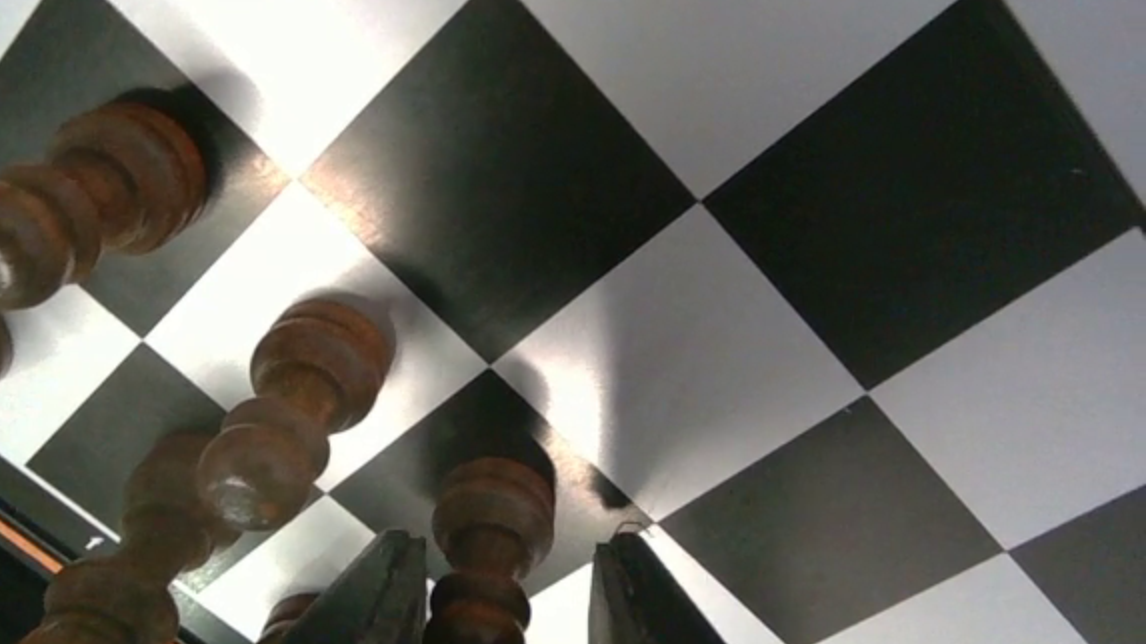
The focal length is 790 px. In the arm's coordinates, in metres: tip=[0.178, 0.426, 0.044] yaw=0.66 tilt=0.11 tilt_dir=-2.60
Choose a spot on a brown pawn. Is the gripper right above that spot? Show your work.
Brown pawn: pixel (121, 187)
Where the gripper would land: (515, 574)
Offset right in the image ≈ -0.040 m
Offset up in the image ≈ 0.048 m
Image right, in the arm's axes = (cos(yaw), sin(yaw)) = (cos(0.66), sin(0.66)) = (0.790, 0.613)
Image up, in the arm's axes = (-sin(yaw), cos(yaw)) = (-0.613, 0.790)
Move = offset right · image right + offset up · image up = -0.040 · (0.790, 0.613) + 0.048 · (-0.613, 0.790) = (-0.061, 0.013) m
New position = tip + move = (0.178, 0.426) + (-0.061, 0.013) = (0.117, 0.439) m
Length of the move = √((-0.061)² + 0.013²) = 0.062 m
Lined up (within 0.02 m)? 0.062 ≥ 0.02, so no
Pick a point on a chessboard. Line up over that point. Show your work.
Chessboard: pixel (717, 143)
Where the gripper would land: (515, 574)
Offset right in the image ≈ 0.021 m
Offset up in the image ≈ 0.051 m
Image right, in the arm's axes = (cos(yaw), sin(yaw)) = (cos(0.66), sin(0.66)) = (0.790, 0.613)
Image up, in the arm's axes = (-sin(yaw), cos(yaw)) = (-0.613, 0.790)
Move = offset right · image right + offset up · image up = 0.021 · (0.790, 0.613) + 0.051 · (-0.613, 0.790) = (-0.015, 0.053) m
New position = tip + move = (0.178, 0.426) + (-0.015, 0.053) = (0.163, 0.479) m
Length of the move = √((-0.015)² + 0.053²) = 0.055 m
Already lined up (within 0.02 m)? 0.055 ≥ 0.02, so no
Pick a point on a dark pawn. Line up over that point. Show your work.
Dark pawn: pixel (321, 363)
Where the gripper would land: (515, 574)
Offset right in the image ≈ -0.022 m
Offset up in the image ≈ 0.027 m
Image right, in the arm's axes = (cos(yaw), sin(yaw)) = (cos(0.66), sin(0.66)) = (0.790, 0.613)
Image up, in the arm's axes = (-sin(yaw), cos(yaw)) = (-0.613, 0.790)
Move = offset right · image right + offset up · image up = -0.022 · (0.790, 0.613) + 0.027 · (-0.613, 0.790) = (-0.034, 0.008) m
New position = tip + move = (0.178, 0.426) + (-0.034, 0.008) = (0.144, 0.434) m
Length of the move = √((-0.034)² + 0.008²) = 0.035 m
Already lined up (within 0.02 m)? 0.035 ≥ 0.02, so no
